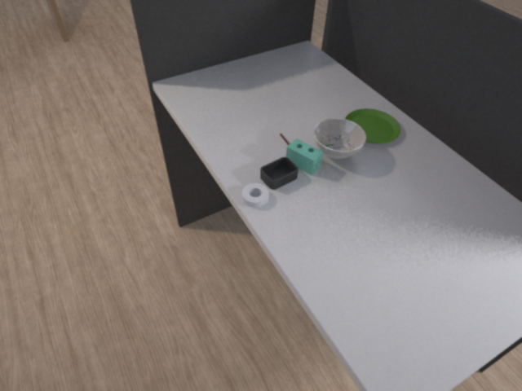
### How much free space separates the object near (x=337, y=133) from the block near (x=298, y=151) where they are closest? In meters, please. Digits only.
0.008

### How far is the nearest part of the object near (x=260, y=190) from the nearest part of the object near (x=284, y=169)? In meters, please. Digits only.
0.016

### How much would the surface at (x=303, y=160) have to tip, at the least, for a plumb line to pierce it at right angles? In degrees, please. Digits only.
89

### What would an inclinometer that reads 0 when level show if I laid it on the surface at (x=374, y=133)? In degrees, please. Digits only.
0

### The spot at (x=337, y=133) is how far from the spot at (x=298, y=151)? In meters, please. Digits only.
0.170

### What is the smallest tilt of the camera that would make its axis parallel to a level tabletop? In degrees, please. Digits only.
48

